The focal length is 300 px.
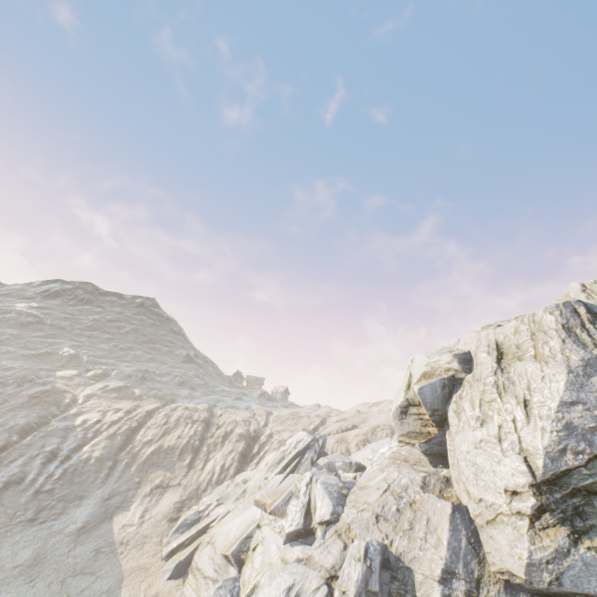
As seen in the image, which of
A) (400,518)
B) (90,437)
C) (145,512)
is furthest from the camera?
(90,437)

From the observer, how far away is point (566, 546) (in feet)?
42.4

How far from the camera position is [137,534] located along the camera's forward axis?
2708 centimetres

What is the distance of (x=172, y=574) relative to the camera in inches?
912

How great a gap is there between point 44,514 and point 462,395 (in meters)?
37.3

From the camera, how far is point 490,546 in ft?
51.3

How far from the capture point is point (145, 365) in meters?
75.2

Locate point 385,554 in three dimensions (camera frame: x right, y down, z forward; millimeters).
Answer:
(5104, 14985, 17469)

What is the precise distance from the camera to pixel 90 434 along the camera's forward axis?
38.7 metres

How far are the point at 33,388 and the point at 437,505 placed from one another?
5535 cm

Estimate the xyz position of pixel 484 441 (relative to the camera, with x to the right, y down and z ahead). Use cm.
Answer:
(1095, 842, 1756)

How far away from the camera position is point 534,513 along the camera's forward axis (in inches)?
545

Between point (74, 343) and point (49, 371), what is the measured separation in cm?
1988

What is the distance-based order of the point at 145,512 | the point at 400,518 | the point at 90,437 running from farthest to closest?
the point at 90,437, the point at 145,512, the point at 400,518

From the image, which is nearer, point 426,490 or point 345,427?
point 426,490

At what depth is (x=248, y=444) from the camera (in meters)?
44.0

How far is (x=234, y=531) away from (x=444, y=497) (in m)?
17.1

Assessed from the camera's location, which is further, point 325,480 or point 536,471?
point 325,480

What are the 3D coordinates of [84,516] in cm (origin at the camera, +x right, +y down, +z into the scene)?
(-1988, 2023, 2772)

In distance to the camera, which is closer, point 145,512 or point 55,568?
point 55,568

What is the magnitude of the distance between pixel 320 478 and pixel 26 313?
3399 inches

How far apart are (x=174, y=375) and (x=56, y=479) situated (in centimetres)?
4386

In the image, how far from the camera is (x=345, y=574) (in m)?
16.7
